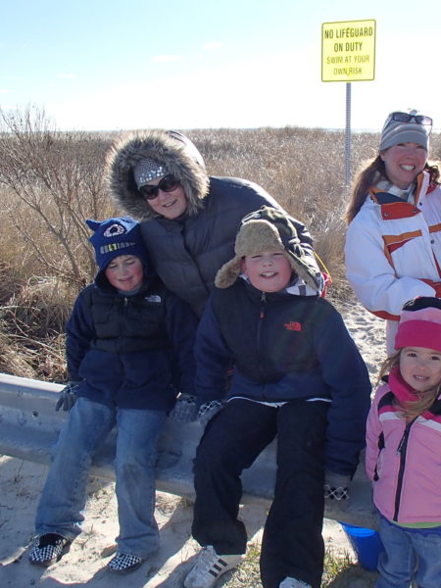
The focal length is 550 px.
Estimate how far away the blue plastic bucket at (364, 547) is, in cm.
248.8
